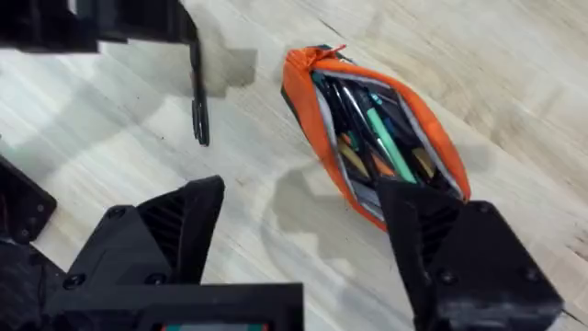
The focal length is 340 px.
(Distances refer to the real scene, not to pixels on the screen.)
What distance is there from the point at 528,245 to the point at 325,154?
0.256 metres

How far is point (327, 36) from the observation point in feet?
1.270

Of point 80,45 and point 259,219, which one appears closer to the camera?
point 80,45

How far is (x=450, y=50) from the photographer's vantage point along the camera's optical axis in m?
0.371

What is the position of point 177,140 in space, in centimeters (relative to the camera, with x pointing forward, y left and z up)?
(41.5, 14.8, 2.5)

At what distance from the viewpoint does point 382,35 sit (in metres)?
0.379

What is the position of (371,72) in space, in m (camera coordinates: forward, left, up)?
(0.285, -0.062, 0.075)

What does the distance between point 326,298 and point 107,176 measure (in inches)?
12.35

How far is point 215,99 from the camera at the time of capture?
40.6 centimetres

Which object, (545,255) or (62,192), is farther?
(62,192)

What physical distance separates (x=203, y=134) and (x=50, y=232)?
0.250 m

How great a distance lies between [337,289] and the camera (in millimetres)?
399

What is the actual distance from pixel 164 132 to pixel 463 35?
1.198ft

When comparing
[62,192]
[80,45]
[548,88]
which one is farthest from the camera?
[62,192]

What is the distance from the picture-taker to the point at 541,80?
1.186 ft

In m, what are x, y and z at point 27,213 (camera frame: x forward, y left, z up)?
(0.430, 0.348, -0.068)

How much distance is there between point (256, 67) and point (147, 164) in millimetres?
182

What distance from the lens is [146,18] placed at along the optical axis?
22.8cm

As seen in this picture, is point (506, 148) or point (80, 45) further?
point (506, 148)

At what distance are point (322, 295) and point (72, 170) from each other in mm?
356

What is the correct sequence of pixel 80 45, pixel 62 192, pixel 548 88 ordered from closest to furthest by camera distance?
pixel 80 45 < pixel 548 88 < pixel 62 192

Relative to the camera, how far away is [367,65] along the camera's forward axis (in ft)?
1.257

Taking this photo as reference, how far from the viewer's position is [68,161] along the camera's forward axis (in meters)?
0.434
